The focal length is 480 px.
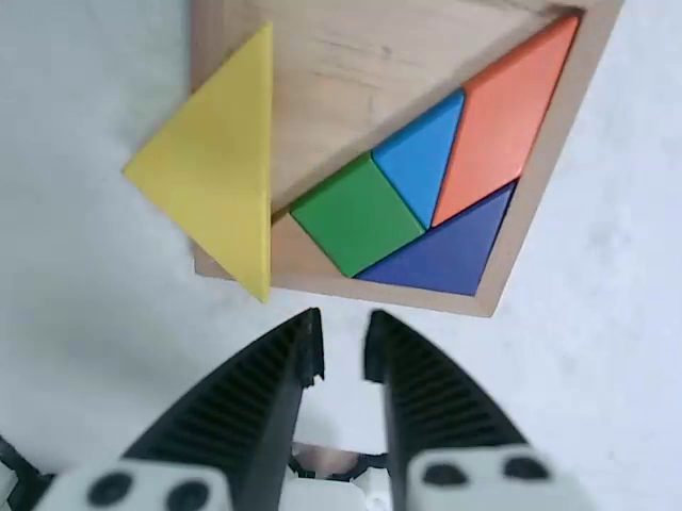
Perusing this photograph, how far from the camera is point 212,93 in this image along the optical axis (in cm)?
14.8

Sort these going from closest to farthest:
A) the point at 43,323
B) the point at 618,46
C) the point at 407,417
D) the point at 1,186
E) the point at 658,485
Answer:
1. the point at 407,417
2. the point at 618,46
3. the point at 1,186
4. the point at 43,323
5. the point at 658,485

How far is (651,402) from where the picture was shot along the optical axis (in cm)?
22.7

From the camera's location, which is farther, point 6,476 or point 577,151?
point 6,476

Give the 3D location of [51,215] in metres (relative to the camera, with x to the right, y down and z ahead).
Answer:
(-0.115, -0.015, 0.185)

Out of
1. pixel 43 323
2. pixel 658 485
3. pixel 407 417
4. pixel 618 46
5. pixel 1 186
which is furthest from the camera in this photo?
pixel 658 485

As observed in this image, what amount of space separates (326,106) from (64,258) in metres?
0.12

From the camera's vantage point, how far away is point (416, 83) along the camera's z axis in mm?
154

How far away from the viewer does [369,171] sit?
0.533 feet

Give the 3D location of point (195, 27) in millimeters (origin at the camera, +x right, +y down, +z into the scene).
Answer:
(-48, -70, 147)

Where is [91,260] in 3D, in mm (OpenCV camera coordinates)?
(-106, 2, 196)

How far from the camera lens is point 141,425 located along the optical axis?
0.822 ft

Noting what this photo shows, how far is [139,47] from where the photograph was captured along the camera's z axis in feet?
0.50

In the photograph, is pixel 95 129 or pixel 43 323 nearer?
pixel 95 129

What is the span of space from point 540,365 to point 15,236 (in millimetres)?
227

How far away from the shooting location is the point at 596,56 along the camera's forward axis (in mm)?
143

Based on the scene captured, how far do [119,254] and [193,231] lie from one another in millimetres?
39

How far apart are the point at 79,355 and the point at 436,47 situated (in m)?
0.20

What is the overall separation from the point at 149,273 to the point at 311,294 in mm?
67

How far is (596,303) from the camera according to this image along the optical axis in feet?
0.65

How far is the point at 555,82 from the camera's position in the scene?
0.15 metres

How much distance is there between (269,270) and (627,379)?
0.17 meters

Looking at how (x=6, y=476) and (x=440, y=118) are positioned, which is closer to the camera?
(x=440, y=118)
